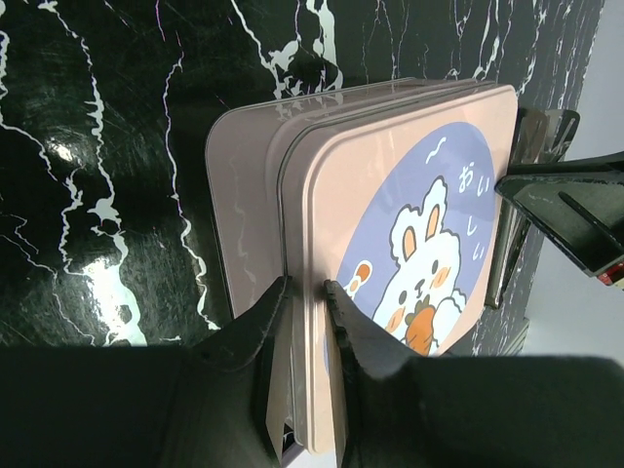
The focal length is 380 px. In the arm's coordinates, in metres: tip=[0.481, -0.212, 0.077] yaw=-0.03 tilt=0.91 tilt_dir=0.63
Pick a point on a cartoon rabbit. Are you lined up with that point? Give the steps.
Cartoon rabbit: pixel (421, 306)
Going straight down, the gripper lands at: (258, 262)
Offset right in the image ≈ 0.090 m
Offset up in the image ≈ -0.045 m
Image right, in the arm's axes = (cos(yaw), sin(yaw)) = (cos(-0.03), sin(-0.03)) = (1.000, -0.030)
Image up, in the arm's axes = (-sin(yaw), cos(yaw)) = (0.030, 1.000)
Move = offset right × image right + offset up × image up = 0.090 × (1.000, -0.030) + (-0.045) × (0.030, 1.000) = (0.089, -0.048) m
Goal = tip + move = (0.481, -0.212) + (0.089, -0.048) = (0.570, -0.260) m
Length of the move = √(0.089² + (-0.048)²) = 0.101 m
Lined up (within 0.02 m)? 0.101 ≥ 0.02, so no
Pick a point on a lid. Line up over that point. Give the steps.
Lid: pixel (391, 204)
Going straight down, the gripper lands at: (258, 262)
Offset right in the image ≈ 0.042 m
Offset up in the image ≈ 0.027 m
Image right, in the arm's axes = (cos(yaw), sin(yaw)) = (cos(-0.03), sin(-0.03)) = (1.000, -0.030)
Image up, in the arm's axes = (-sin(yaw), cos(yaw)) = (0.030, 1.000)
Move = offset right × image right + offset up × image up = 0.042 × (1.000, -0.030) + 0.027 × (0.030, 1.000) = (0.043, 0.026) m
Goal = tip + move = (0.481, -0.212) + (0.043, 0.026) = (0.524, -0.186) m
Length of the move = √(0.043² + 0.026²) = 0.050 m
Already lined up (within 0.02 m)? 0.050 ≥ 0.02, so no
